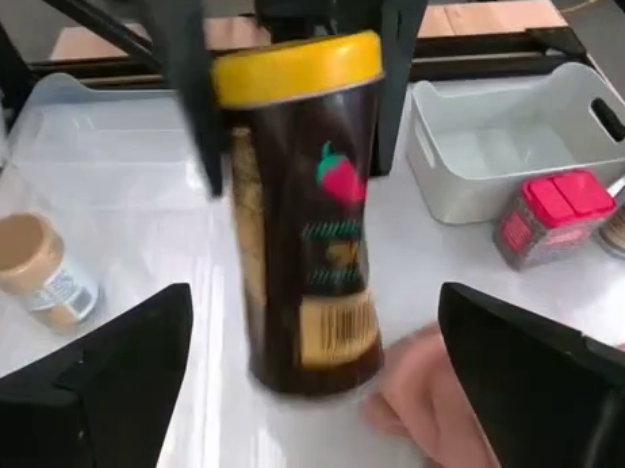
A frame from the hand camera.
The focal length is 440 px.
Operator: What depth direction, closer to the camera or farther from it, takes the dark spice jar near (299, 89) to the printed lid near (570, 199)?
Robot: farther
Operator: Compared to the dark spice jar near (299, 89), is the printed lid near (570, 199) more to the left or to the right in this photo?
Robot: right
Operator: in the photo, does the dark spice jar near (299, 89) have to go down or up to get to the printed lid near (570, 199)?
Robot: down
